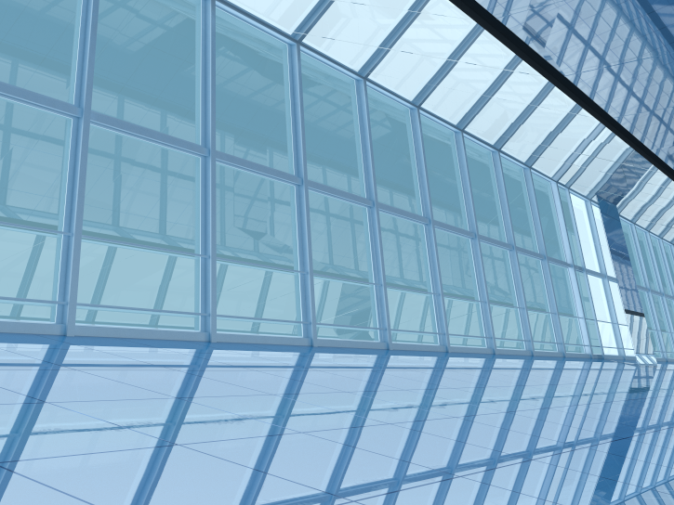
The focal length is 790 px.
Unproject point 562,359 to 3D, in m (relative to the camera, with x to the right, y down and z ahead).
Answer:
(4.96, 2.27, 18.30)

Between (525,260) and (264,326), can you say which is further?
(264,326)

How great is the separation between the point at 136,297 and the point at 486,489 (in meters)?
49.8

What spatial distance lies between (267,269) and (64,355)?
3960 centimetres

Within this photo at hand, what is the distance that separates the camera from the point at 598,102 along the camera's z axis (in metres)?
10.1

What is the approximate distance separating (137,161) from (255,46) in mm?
10987

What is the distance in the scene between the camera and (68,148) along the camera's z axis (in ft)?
184

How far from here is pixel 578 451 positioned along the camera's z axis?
5722 mm

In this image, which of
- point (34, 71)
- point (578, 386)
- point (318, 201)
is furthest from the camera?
point (34, 71)

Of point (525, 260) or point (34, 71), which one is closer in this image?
point (525, 260)

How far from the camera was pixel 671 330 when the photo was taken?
29.7 meters

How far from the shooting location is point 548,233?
40.0m

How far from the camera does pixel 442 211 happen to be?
130 ft

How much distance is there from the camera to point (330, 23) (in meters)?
10.1

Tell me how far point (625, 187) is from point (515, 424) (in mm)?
12988

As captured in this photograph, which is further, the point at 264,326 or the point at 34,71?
the point at 34,71

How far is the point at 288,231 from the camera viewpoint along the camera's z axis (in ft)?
151

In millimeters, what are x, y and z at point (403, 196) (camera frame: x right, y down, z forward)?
(3392, -2855, 41419)

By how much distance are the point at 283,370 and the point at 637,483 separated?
12.5 feet

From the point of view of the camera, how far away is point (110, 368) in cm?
649

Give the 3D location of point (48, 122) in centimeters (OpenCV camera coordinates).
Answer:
(-2034, -917, 5670)

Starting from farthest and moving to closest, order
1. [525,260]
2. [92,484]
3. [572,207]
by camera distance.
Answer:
[525,260] → [572,207] → [92,484]

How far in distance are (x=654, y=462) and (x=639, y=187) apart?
41.9 ft
